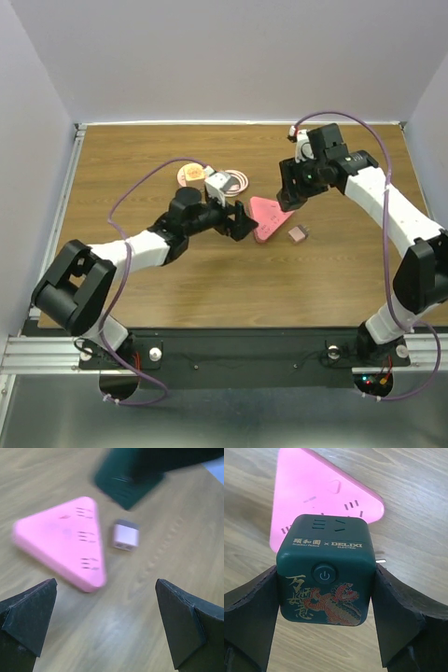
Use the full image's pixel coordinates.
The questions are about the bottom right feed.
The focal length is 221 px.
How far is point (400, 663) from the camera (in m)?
0.082
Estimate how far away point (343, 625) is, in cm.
13.9
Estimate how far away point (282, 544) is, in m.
0.128
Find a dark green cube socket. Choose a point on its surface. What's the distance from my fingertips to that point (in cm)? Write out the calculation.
Where the fingertips would meet: pixel (326, 568), depth ≈ 14.9 cm
Dark green cube socket: pixel (324, 569), depth ≈ 12.0 cm
Forward = object depth - fingertip depth = 12.0 - 14.9 = -2.9 cm
Right of the fingertips ≈ 0.0 cm
Down from the fingertips ≈ -0.3 cm
Straight-line distance = sqrt(forward^2 + right^2 + down^2) = sqrt((-2.9)^2 + 0.0^2 + (-0.3)^2) = 2.9 cm
